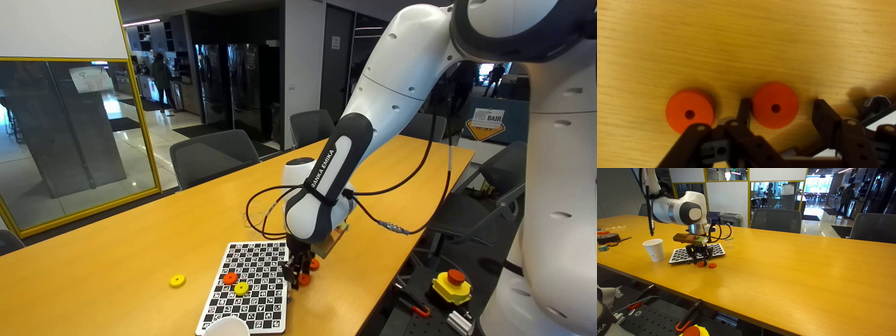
<question>At what distance from the camera does the spot at pixel <864, 92> appear?</question>
<answer>0.170 meters.</answer>
<question>What's the distance from my viewpoint to the bench seen at <721, 42>?</question>
<answer>0.152 meters.</answer>
<question>The orange disc seen at <775, 104> from the bench seen at <721, 42>, distance?</question>
<answer>0.062 meters.</answer>
<question>Judging from the image, how far is the spot at pixel <663, 80> from the spot at pixel <864, 92>?</question>
<answer>0.160 meters.</answer>
<question>Is the orange disc seen at <775, 104> less than 0.069 meters out from the lens? Reply YES or NO.</question>
<answer>NO.</answer>
<question>Depth estimate for the spot at pixel <867, 132>, please.</question>
<answer>0.121 meters.</answer>
<question>Using depth, how far is the spot at pixel <770, 85> from the spot at pixel <599, 35>?</question>
<answer>0.126 meters.</answer>
<question>The spot at pixel <770, 85> is how far from the camera?</question>
<answer>0.151 meters.</answer>
